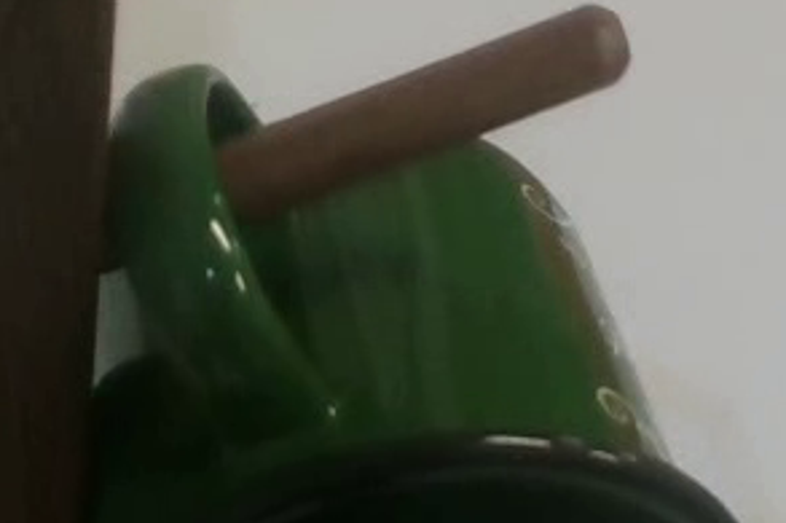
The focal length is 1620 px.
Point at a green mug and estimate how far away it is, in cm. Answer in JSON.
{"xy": [379, 438], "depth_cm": 18.2}
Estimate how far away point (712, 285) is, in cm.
40.6
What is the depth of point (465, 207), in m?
0.222
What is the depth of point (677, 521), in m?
0.196
